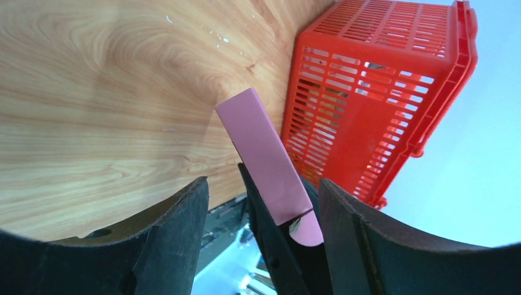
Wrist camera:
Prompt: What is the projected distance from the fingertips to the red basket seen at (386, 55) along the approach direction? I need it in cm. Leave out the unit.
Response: 24.9

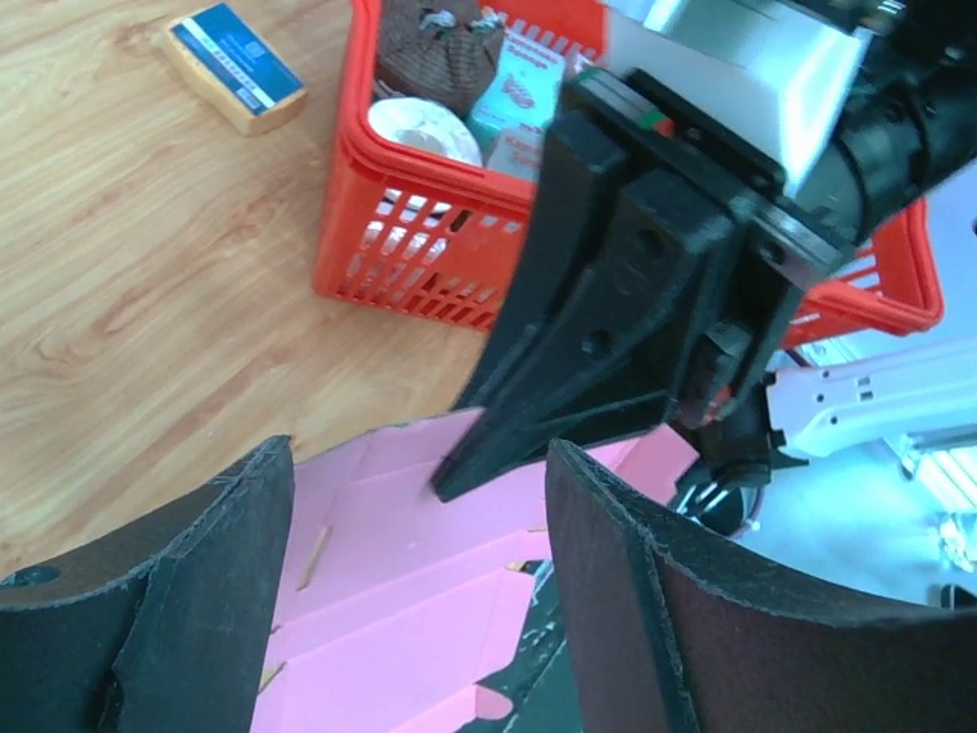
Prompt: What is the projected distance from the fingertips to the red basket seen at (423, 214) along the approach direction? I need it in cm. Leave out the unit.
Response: 23.6

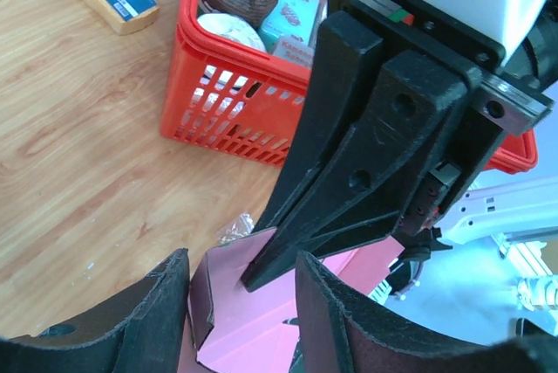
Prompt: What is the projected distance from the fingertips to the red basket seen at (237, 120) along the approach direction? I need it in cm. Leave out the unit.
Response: 26.8

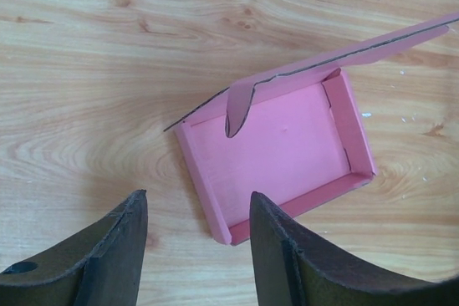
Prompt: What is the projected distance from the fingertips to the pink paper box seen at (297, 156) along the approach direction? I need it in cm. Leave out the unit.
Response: 8.9

